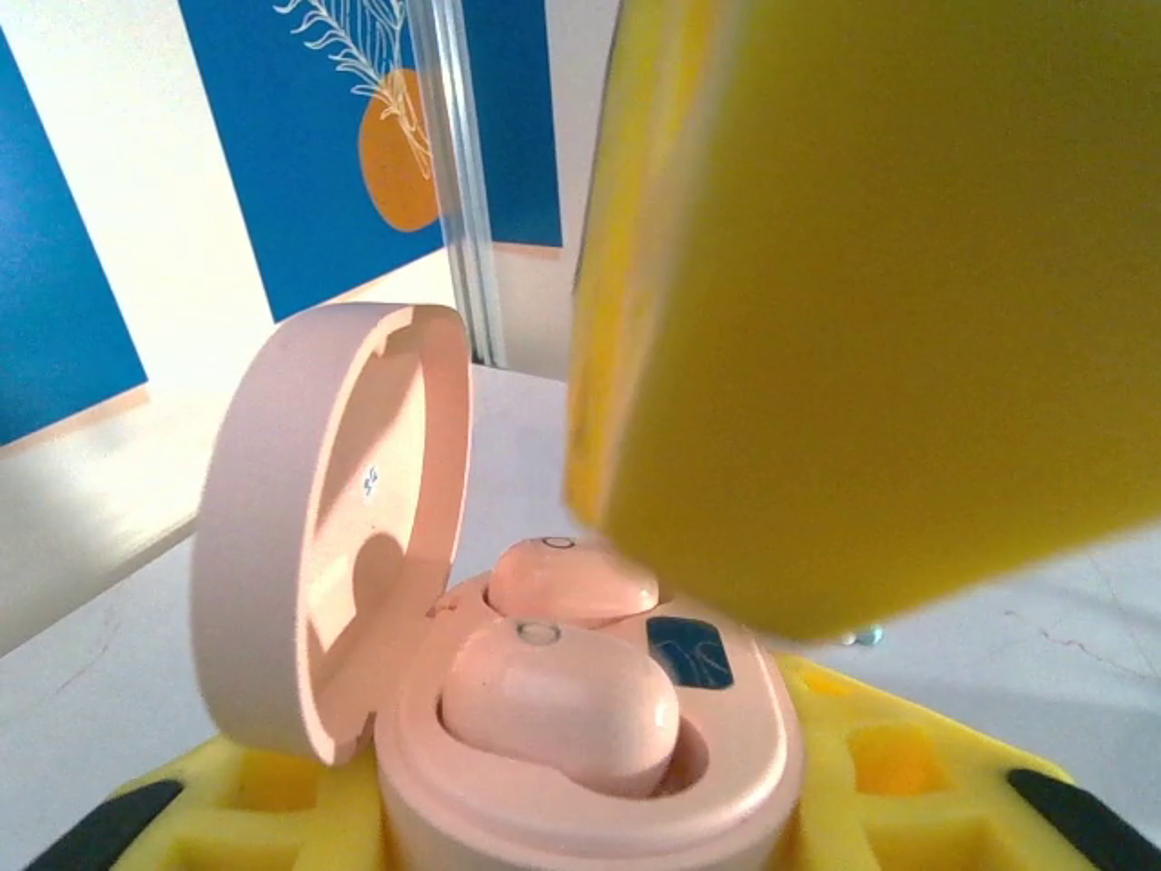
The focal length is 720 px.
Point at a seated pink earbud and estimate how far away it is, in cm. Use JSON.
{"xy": [570, 699], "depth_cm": 5.8}
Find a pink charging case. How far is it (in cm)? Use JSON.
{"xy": [332, 626], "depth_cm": 7.2}
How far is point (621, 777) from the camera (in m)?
0.056
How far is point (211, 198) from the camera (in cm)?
57.6
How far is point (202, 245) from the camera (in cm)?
57.7
